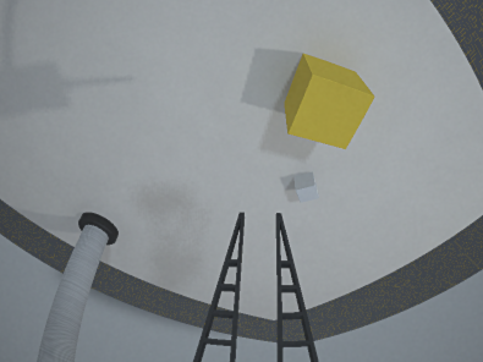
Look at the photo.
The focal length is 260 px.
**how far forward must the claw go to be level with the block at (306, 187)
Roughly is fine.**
Approx. 6 inches.

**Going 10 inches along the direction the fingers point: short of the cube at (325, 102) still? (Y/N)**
N.

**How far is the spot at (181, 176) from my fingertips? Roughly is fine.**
Approx. 10 inches.

